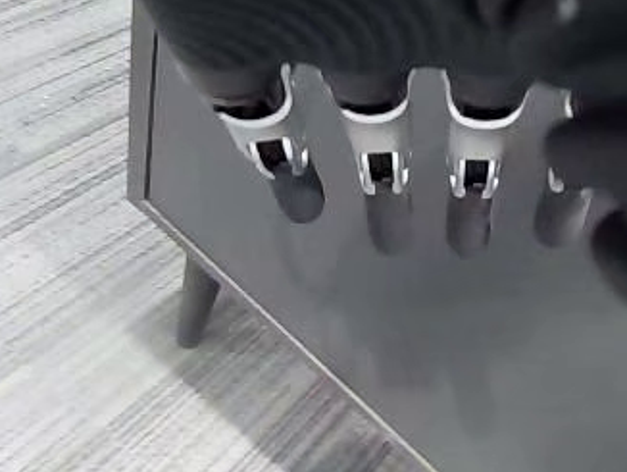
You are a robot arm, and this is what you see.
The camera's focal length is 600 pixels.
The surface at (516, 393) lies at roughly 358 millimetres from the camera.
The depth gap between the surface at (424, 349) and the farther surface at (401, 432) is 90 millimetres.
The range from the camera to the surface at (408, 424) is 477 millimetres.
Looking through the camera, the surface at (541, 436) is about 361 millimetres away.
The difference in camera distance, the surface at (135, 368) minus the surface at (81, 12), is -236 millimetres.
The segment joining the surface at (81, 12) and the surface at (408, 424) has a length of 711 millimetres.
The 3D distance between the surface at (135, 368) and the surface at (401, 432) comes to 315 millimetres.
